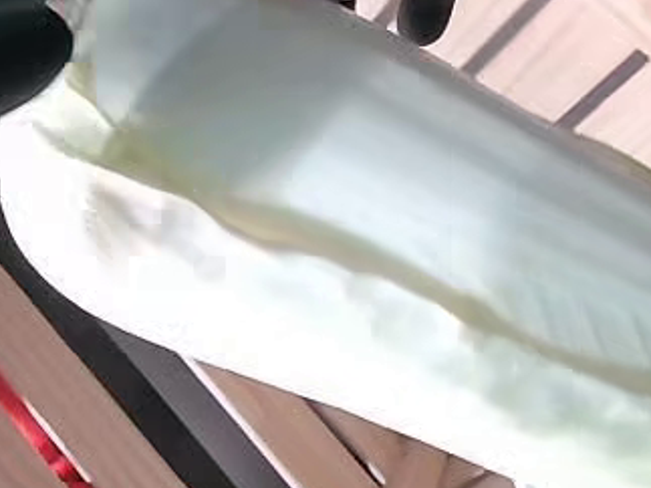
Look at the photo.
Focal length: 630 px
**Work out whether the surface at (132,414) or the surface at (299,289) is the more distant one. Format: JSON**
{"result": "surface at (132,414)"}

**From where this photo was taken, how far away is the surface at (639,273) (inches)? Format: JSON**
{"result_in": 4.8}

**Of the surface at (575,218) and the surface at (216,176), which one is farther from the camera? Format: JSON**
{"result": "surface at (575,218)"}

**Estimate how far from the lens the surface at (57,182) is. I need it in inches. Format: JSON**
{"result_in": 3.5}

**From the camera's point of view, is the surface at (412,160) more than 9.3 inches away? Format: JSON**
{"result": false}

